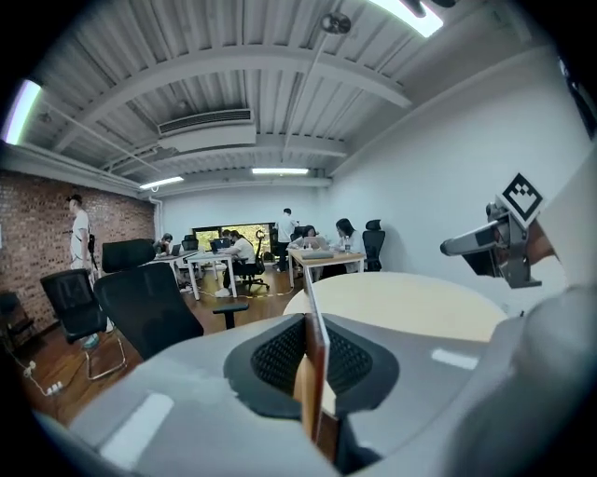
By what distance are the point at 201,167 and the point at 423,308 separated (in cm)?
463.4

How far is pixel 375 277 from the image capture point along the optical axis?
0.867 meters

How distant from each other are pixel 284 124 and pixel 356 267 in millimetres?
2553

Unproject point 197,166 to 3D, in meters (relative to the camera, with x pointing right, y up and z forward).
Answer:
(-2.715, 1.999, 2.872)

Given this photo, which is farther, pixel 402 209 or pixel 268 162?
pixel 268 162

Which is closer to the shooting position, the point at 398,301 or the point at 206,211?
the point at 398,301

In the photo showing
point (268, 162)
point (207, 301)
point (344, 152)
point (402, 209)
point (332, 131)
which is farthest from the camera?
point (268, 162)

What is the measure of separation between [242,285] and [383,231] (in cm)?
272.9

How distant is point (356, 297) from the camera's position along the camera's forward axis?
0.635 m

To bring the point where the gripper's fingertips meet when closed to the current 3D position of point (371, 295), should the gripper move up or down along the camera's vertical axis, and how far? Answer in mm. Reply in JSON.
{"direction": "down", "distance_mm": 203}

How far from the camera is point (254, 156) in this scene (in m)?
2.971

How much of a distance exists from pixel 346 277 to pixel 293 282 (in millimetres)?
1784

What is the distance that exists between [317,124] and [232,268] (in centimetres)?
288.7

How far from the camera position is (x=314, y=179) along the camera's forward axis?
3.639 metres

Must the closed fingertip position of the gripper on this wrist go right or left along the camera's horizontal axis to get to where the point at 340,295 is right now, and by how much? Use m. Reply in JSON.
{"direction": "right", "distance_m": 0.182}

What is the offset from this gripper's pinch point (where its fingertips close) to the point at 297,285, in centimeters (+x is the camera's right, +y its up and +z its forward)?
(-11.7, -74.4, 250.6)

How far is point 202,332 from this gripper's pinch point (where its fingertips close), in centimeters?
98.7

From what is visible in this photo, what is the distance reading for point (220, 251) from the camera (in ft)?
7.323

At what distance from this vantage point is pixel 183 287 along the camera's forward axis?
2.368 m

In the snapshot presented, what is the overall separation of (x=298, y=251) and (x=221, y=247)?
5.758 feet

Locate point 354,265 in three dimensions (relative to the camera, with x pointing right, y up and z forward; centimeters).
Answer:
(66.3, -27.8, 176.3)

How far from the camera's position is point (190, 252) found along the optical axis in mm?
2969

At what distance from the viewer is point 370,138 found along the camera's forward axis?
1872 mm

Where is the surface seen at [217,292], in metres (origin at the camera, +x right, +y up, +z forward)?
(-1.459, -0.834, 2.146)

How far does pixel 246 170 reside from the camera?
11.562 ft

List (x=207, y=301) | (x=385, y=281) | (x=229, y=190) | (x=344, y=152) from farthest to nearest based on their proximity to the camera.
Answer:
(x=229, y=190) > (x=344, y=152) > (x=207, y=301) > (x=385, y=281)
